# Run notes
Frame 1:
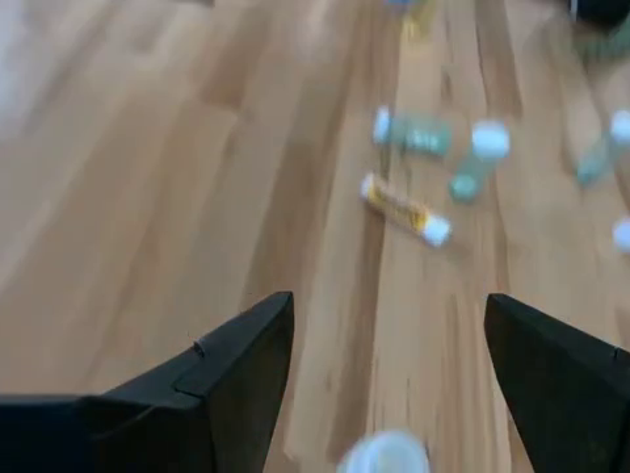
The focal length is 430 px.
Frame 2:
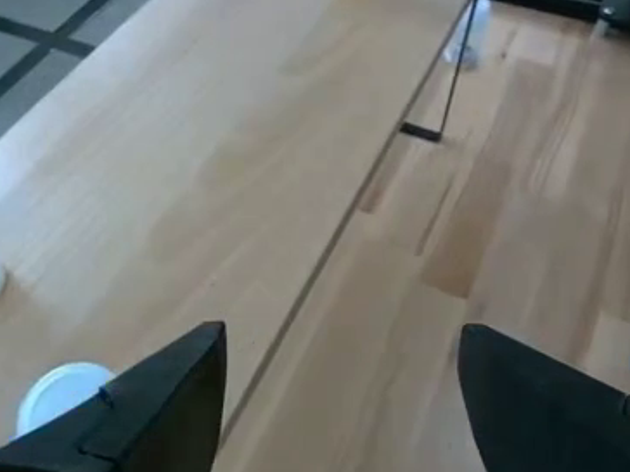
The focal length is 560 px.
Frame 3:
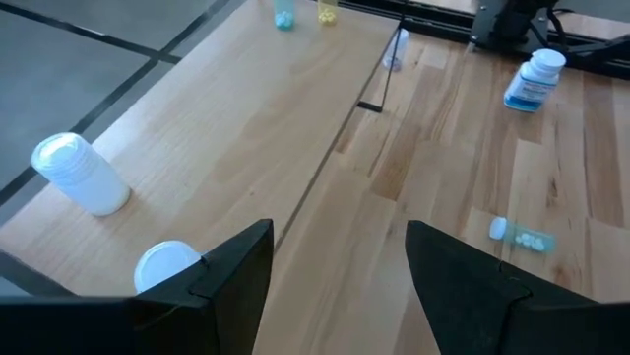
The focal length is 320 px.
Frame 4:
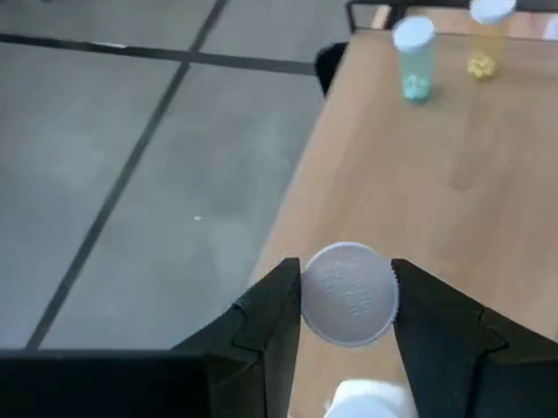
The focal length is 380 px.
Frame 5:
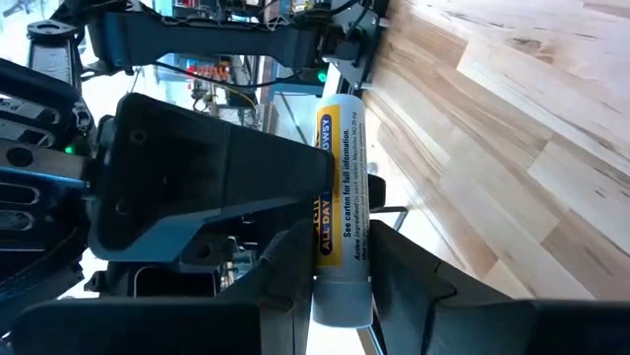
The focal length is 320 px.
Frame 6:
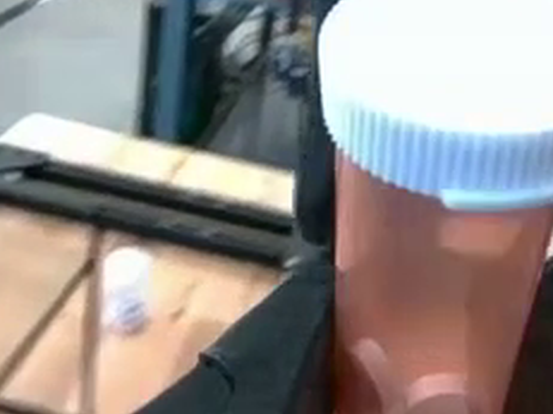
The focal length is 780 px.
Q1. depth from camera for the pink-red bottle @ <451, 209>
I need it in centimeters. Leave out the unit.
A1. 6.8

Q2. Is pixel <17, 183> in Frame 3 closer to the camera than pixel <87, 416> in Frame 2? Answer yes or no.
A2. No.

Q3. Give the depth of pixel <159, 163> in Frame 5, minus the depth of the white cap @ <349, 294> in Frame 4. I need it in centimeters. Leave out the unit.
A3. 2.1

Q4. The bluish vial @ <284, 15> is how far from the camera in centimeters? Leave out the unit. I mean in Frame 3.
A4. 36.6

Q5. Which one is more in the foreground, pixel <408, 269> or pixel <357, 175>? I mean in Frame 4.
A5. pixel <408, 269>

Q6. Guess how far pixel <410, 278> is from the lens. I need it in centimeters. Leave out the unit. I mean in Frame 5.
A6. 6.9

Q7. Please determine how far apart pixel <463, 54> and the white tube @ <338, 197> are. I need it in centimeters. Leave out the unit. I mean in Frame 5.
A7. 34.3

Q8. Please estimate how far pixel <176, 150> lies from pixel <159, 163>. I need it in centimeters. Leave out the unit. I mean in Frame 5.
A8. 0.8

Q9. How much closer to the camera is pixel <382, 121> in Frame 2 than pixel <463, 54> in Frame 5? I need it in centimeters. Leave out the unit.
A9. 5.5

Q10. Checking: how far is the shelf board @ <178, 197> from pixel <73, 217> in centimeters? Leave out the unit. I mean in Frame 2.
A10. 5.3

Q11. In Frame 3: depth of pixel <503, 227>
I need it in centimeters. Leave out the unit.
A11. 36.9

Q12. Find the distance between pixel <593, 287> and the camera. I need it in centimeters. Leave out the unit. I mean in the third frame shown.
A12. 34.8

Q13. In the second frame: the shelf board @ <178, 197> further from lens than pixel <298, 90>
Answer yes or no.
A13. No.

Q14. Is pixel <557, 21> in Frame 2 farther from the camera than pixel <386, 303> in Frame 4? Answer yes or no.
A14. Yes.

